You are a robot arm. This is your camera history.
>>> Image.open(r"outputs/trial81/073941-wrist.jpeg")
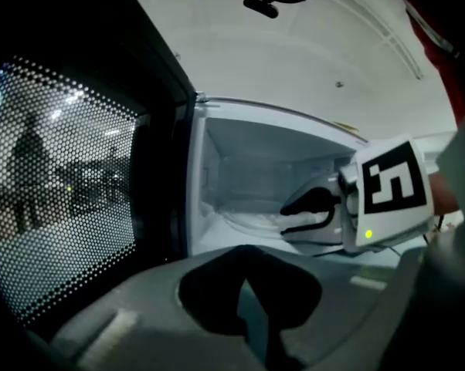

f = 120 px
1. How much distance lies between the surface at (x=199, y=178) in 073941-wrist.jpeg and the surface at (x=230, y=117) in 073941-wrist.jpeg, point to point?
distance from the surface at (x=199, y=178) in 073941-wrist.jpeg to the surface at (x=230, y=117) in 073941-wrist.jpeg is roughly 9.2 centimeters
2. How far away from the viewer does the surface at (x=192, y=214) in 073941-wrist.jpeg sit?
In camera coordinates, the surface at (x=192, y=214) in 073941-wrist.jpeg has a depth of 14.8 centimeters.
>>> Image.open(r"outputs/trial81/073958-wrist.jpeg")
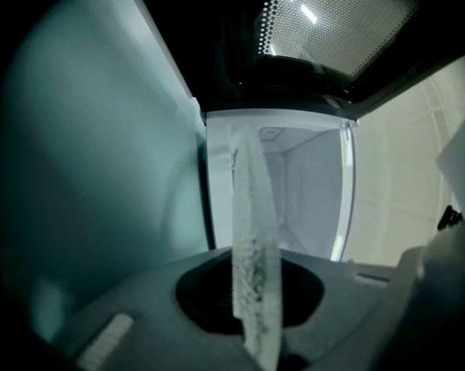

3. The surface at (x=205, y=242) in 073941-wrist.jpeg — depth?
The surface at (x=205, y=242) in 073941-wrist.jpeg lies at roughly 16.4 centimeters from the camera.
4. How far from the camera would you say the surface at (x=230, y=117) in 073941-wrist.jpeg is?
The distance from the camera to the surface at (x=230, y=117) in 073941-wrist.jpeg is 14.7 centimeters.
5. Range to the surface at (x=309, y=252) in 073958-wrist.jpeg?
The range from the camera to the surface at (x=309, y=252) in 073958-wrist.jpeg is 20.2 centimeters.
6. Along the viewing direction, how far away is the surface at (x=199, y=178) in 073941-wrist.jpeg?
From where the picture was taken, the surface at (x=199, y=178) in 073941-wrist.jpeg is about 14.9 centimeters away.
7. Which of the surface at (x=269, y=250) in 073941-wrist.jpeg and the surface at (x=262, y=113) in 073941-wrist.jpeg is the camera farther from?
Between the surface at (x=269, y=250) in 073941-wrist.jpeg and the surface at (x=262, y=113) in 073941-wrist.jpeg, the greater distance from the camera belongs to the surface at (x=262, y=113) in 073941-wrist.jpeg.
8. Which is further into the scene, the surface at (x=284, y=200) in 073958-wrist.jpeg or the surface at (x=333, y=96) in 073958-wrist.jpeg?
Given the surface at (x=284, y=200) in 073958-wrist.jpeg and the surface at (x=333, y=96) in 073958-wrist.jpeg, the farther one from the lens is the surface at (x=284, y=200) in 073958-wrist.jpeg.
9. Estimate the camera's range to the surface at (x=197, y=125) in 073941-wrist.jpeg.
The range from the camera to the surface at (x=197, y=125) in 073941-wrist.jpeg is 14.0 centimeters.
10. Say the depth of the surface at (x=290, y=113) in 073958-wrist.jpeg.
Measured from the camera, the surface at (x=290, y=113) in 073958-wrist.jpeg is 14.2 centimeters away.
